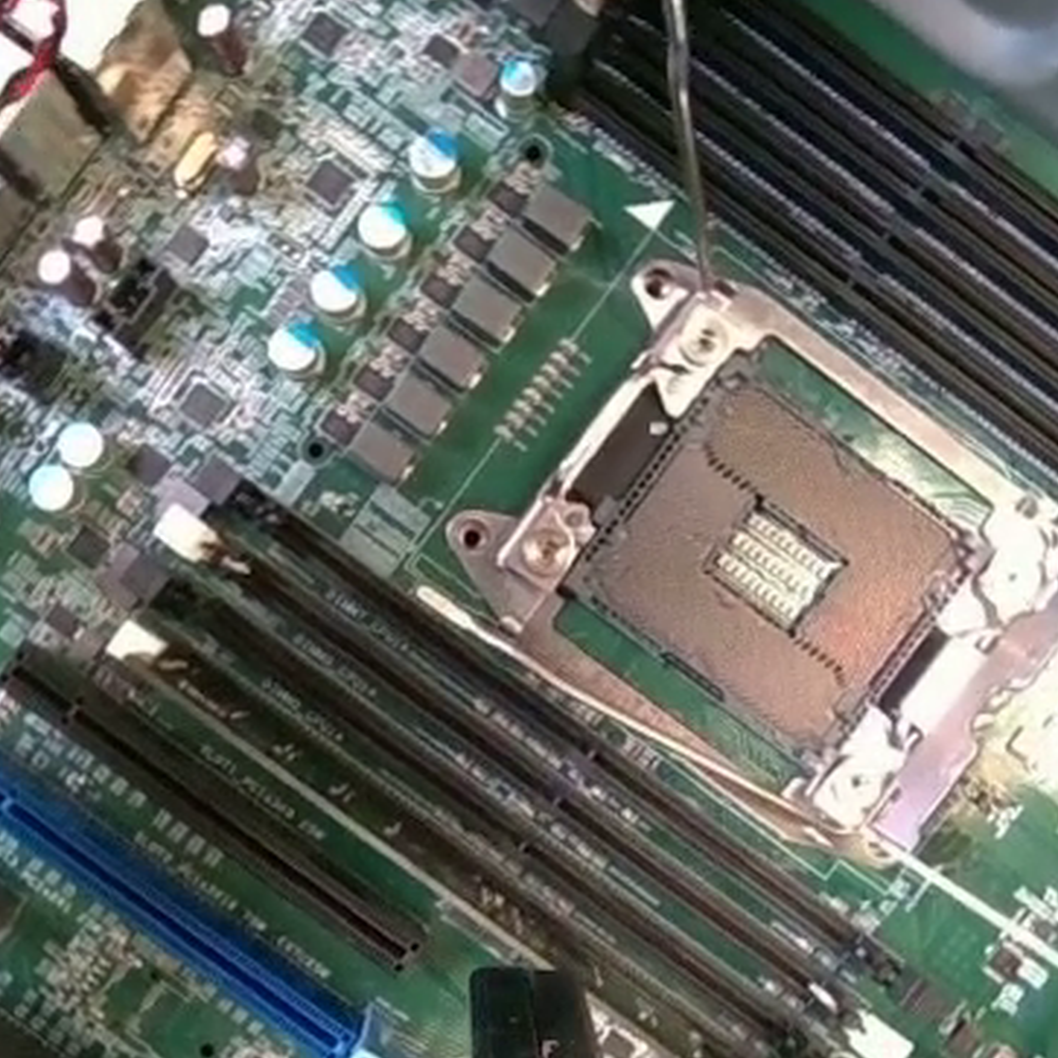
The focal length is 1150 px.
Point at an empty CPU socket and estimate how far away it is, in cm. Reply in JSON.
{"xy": [762, 563], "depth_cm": 20.8}
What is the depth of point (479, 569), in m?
0.208
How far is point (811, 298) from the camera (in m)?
0.207
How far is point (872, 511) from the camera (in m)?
0.207
